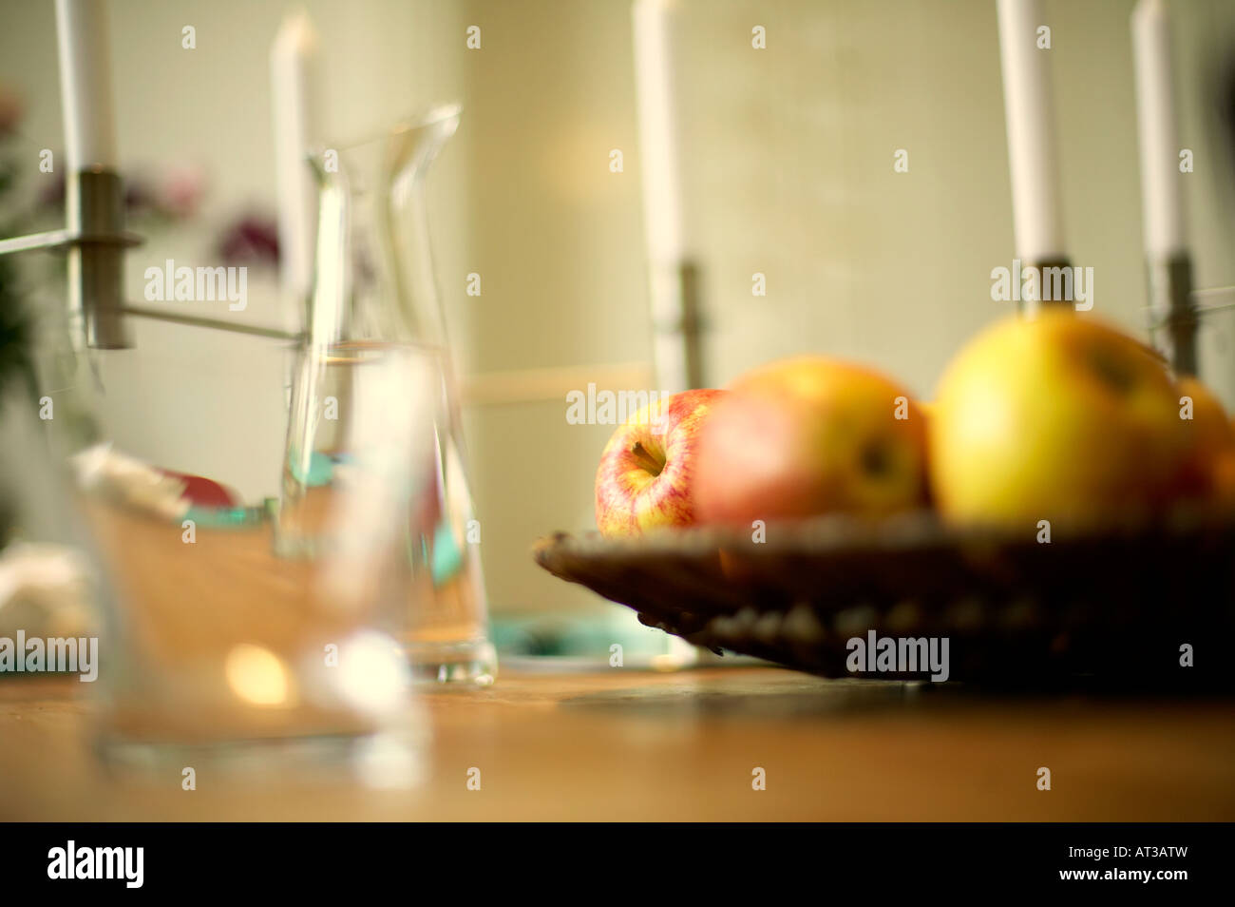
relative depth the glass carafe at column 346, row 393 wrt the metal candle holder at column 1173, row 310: -13.2 cm.
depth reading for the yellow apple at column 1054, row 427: 55.8 cm.
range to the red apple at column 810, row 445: 59.2 cm.
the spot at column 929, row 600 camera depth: 53.3 cm.
